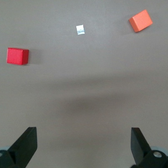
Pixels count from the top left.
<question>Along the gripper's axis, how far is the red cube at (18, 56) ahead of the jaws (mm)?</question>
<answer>358 mm</answer>
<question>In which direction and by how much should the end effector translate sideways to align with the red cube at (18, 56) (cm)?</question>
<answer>left 23.8 cm</answer>
